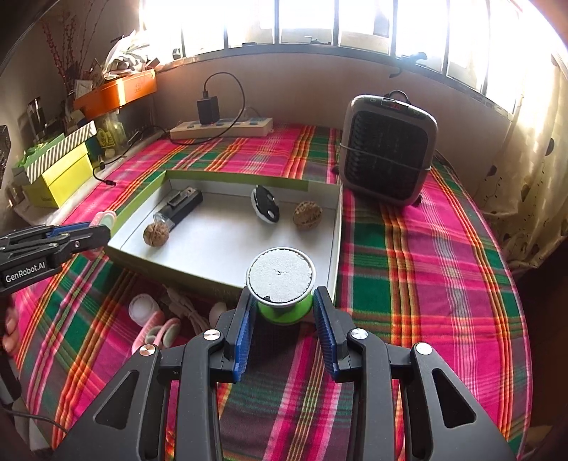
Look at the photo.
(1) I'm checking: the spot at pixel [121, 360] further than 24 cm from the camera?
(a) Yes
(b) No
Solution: (b) No
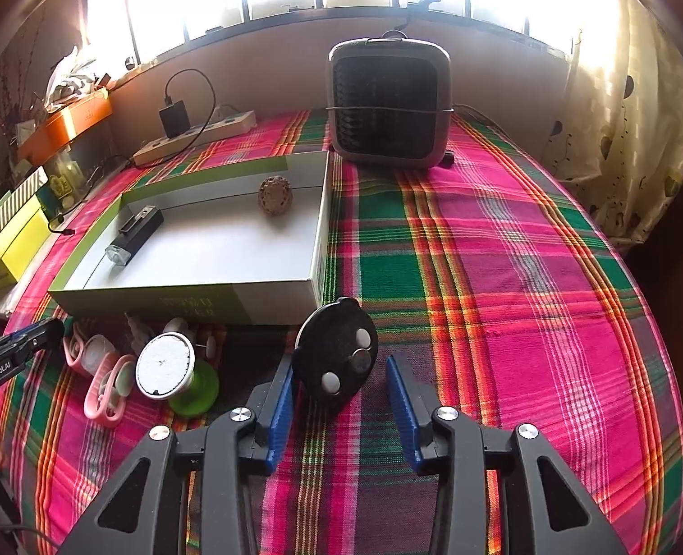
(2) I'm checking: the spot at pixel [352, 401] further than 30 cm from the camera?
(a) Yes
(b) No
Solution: (b) No
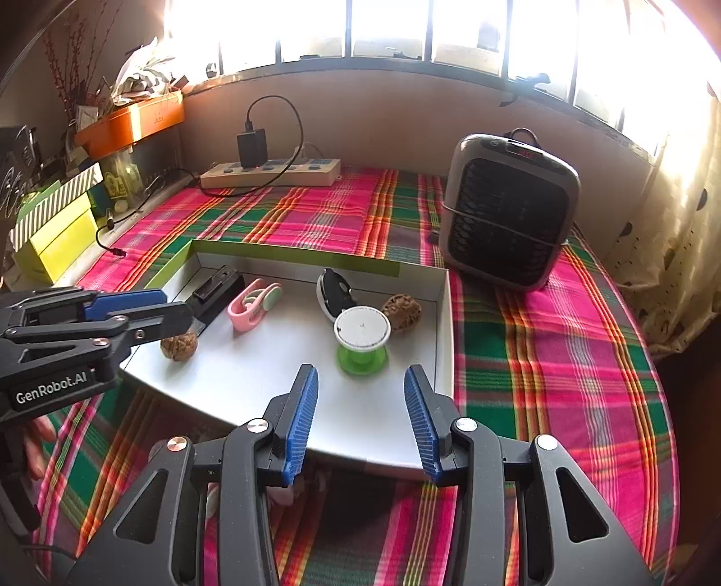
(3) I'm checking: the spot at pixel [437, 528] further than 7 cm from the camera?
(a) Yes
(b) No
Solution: (a) Yes
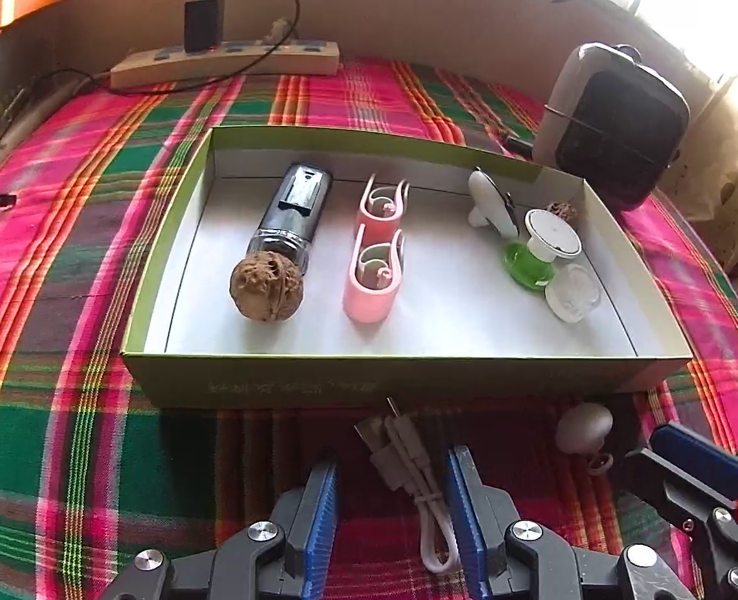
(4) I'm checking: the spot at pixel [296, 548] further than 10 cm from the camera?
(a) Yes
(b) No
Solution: (b) No
